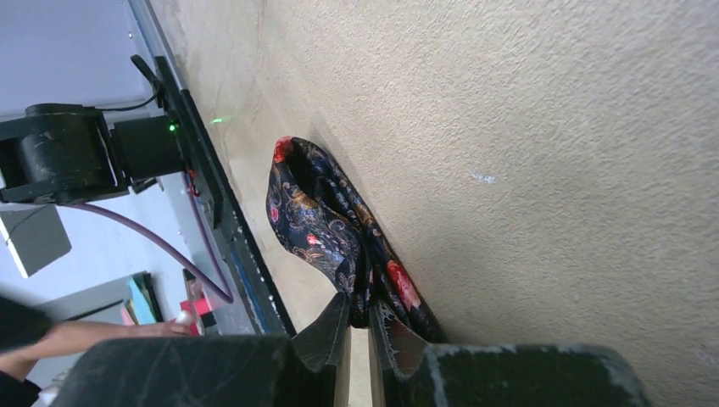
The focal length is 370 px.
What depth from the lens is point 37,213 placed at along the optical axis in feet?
3.480

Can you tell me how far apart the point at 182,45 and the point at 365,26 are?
0.296 meters

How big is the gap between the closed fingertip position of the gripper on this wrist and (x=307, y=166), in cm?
5.9

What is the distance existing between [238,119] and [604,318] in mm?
239

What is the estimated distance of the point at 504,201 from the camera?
0.290ft

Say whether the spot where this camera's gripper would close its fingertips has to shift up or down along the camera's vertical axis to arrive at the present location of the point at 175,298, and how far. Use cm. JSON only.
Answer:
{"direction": "down", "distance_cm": 55.4}

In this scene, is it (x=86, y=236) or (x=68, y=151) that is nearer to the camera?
(x=68, y=151)

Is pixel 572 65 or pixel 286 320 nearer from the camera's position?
pixel 572 65

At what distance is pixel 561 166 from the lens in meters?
0.074

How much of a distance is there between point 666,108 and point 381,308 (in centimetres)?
9.2

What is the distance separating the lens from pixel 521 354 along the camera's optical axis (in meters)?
0.033

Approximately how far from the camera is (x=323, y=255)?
146mm

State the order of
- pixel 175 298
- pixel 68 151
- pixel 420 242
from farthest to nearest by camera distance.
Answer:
pixel 175 298 > pixel 68 151 > pixel 420 242

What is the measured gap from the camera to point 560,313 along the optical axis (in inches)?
3.31

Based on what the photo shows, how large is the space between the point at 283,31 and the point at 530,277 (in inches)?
5.47

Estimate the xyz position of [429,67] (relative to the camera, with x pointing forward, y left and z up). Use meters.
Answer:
(0.096, -0.017, 0.037)

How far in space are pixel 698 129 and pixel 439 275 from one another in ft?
0.248

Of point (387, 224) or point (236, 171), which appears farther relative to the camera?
point (236, 171)

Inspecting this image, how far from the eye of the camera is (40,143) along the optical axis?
31.4cm

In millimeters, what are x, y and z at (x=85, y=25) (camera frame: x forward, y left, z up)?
(542, 419, 273)

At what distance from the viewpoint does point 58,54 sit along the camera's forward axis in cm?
55.4

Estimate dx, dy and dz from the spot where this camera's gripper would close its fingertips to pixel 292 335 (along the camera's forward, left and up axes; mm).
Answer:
(159, 59, -69)

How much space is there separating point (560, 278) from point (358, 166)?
80mm

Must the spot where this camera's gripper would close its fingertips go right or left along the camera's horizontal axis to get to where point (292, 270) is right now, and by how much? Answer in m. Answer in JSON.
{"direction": "left", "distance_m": 0.049}

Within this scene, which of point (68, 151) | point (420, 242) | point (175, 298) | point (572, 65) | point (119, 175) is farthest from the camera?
point (175, 298)

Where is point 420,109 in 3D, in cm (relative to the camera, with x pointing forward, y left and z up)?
(10.3, -1.5, 2.8)

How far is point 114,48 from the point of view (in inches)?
23.12
